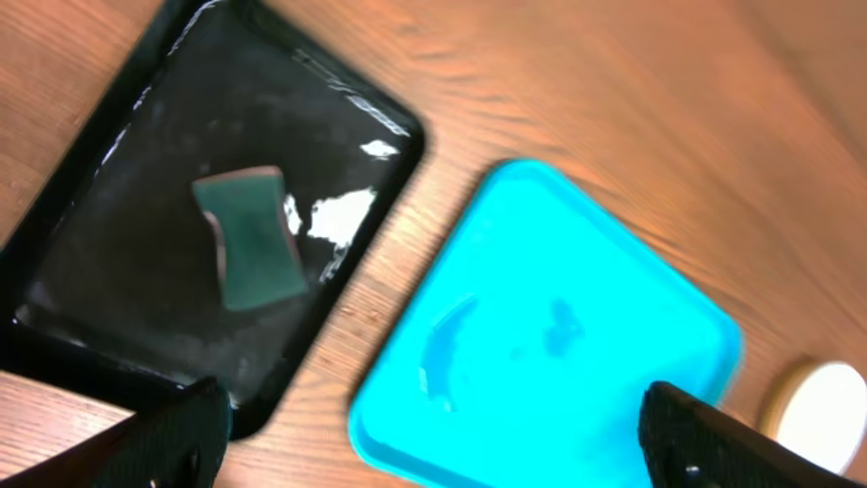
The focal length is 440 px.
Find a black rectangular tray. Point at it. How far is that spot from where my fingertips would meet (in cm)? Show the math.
Where the fingertips would meet: at (430, 400), depth: about 9.5 cm
Black rectangular tray: at (230, 99), depth: about 31.2 cm
Ahead = object depth - fingertip depth = 31.2 - 9.5 = 21.7 cm
Right of the fingertips: about -14.4 cm
Down from the fingertips: about -13.7 cm
Distance = sqrt(ahead^2 + right^2 + down^2) = sqrt(21.7^2 + (-14.4)^2 + (-13.7)^2) = 29.4 cm
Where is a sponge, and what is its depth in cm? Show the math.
Pixel: (239, 195)
Edges: (234, 171), (267, 303)
Span in pixels = sqrt((267 - 234)^2 + (303 - 171)^2) = 136 px
Actual span: about 9.8 cm
Depth = focal length * actual span / span in pixels = 440 * 9.8 / 136 = 31.7 cm
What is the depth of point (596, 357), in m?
0.47
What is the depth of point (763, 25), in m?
0.48
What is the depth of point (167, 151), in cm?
30.3
